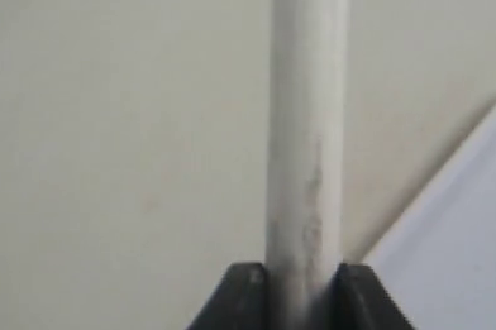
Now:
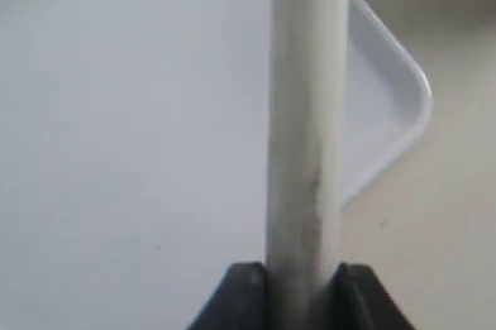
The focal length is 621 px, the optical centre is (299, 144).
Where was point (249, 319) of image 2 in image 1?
on the gripper
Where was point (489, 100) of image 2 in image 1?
out of view
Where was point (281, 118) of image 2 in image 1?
moved
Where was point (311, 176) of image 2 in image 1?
moved
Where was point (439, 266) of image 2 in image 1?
out of view
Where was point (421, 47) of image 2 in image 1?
out of view
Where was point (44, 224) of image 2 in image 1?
out of view
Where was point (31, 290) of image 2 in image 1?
out of view
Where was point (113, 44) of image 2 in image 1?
out of view
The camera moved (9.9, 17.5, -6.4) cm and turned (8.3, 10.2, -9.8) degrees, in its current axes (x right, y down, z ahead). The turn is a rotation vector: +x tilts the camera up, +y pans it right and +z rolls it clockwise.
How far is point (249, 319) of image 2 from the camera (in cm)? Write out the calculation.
In image 1: it moves with the camera, so can't triangulate
Depth ~ 9.3 cm
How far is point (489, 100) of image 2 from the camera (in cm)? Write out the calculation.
In image 1: out of view, so can't triangulate
Depth ~ 35.7 cm
